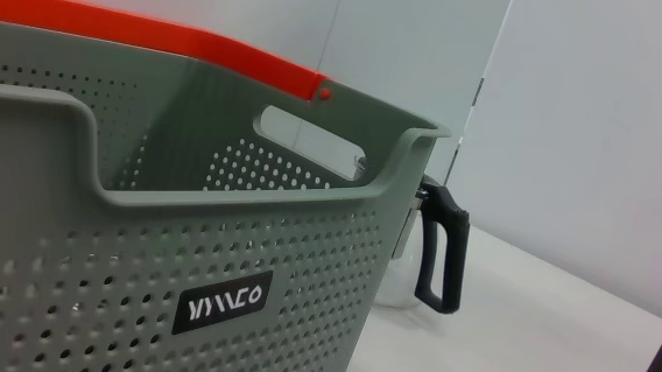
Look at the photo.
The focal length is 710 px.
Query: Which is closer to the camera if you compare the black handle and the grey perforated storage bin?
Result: The grey perforated storage bin
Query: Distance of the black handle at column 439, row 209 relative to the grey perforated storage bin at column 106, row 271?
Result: About 15.5 inches
